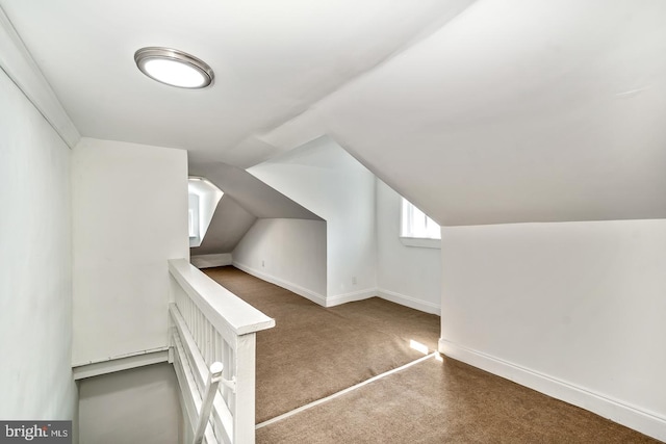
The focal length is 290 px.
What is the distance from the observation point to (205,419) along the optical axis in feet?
4.41

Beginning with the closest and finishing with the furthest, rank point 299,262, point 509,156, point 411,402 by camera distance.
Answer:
point 509,156
point 411,402
point 299,262

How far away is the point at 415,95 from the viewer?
141 centimetres

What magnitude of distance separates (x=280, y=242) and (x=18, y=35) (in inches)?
170

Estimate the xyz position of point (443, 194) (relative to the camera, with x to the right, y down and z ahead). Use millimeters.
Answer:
(804, -196, 2119)

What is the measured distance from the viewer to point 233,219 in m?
6.14

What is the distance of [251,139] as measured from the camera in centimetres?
245

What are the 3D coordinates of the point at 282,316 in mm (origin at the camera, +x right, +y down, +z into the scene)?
(-626, 1174, 3621)

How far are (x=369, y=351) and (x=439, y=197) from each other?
148cm

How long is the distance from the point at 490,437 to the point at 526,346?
745mm

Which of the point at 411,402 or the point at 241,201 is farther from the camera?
the point at 241,201

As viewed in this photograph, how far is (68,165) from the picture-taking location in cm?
223

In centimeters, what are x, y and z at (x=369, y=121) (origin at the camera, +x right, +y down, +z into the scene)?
(22, -60, 173)

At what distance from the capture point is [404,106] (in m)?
1.51

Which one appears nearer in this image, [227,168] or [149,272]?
[149,272]

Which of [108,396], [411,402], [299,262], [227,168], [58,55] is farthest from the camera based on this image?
[299,262]

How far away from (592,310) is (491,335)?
673mm

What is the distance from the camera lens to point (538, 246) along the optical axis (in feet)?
6.54

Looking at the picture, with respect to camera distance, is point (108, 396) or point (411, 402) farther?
point (108, 396)

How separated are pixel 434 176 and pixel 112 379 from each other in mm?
3213

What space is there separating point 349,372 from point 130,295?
1973 millimetres

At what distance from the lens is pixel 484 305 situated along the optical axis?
2.27m

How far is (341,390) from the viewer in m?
2.01
